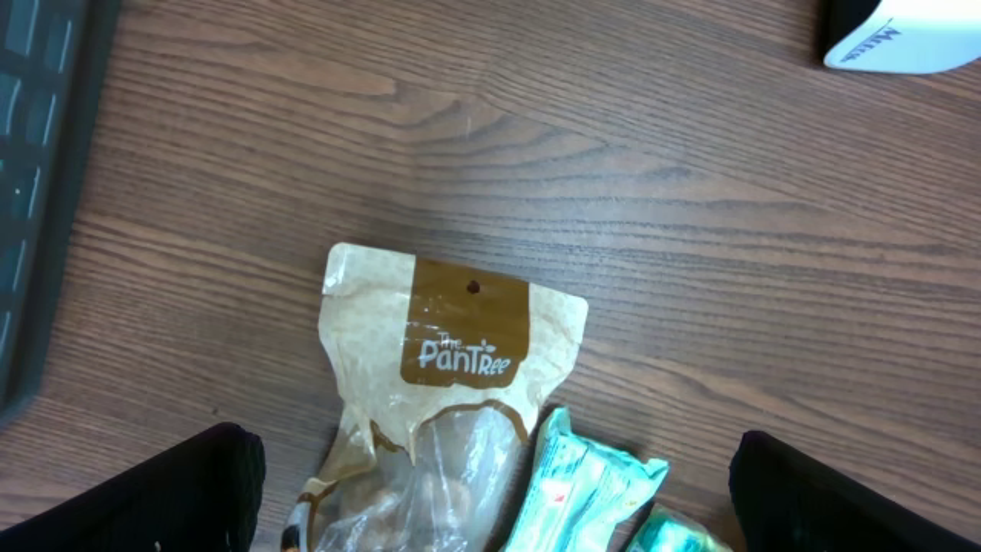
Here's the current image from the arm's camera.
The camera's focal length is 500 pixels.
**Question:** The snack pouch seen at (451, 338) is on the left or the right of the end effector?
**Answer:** left

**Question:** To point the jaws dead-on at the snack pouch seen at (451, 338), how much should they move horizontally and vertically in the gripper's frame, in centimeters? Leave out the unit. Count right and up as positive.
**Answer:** (-2.0, -6.6)

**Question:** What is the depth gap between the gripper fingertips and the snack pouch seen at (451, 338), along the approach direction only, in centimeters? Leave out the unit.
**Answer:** 14.2

